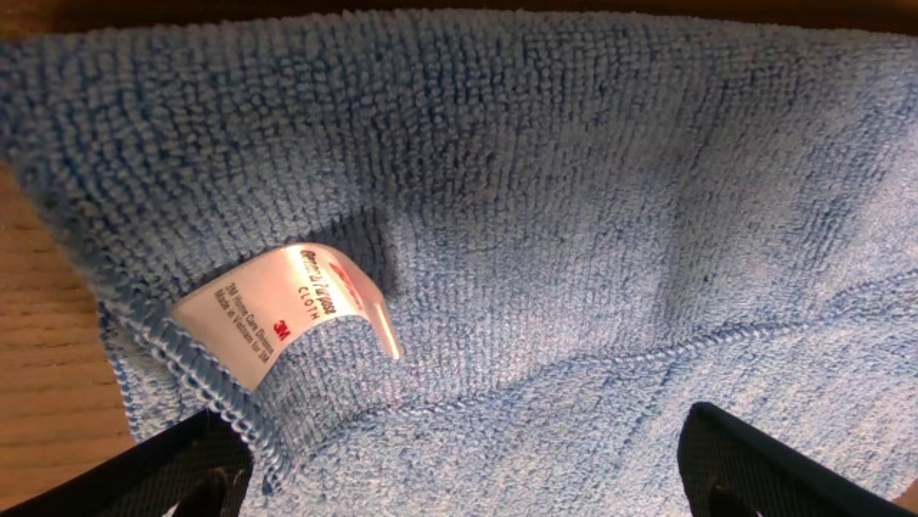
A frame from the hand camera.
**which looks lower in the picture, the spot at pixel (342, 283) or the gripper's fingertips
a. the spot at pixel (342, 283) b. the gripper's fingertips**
b. the gripper's fingertips

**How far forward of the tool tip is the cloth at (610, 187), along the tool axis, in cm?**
1.4cm.

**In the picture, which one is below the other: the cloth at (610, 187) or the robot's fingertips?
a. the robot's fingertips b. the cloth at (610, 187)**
a. the robot's fingertips

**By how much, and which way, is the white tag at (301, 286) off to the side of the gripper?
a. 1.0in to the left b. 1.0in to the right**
a. 1.0in to the left

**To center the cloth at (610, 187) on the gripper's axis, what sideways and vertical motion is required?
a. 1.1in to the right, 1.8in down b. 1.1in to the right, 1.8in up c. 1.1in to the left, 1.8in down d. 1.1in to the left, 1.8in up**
b. 1.1in to the right, 1.8in up

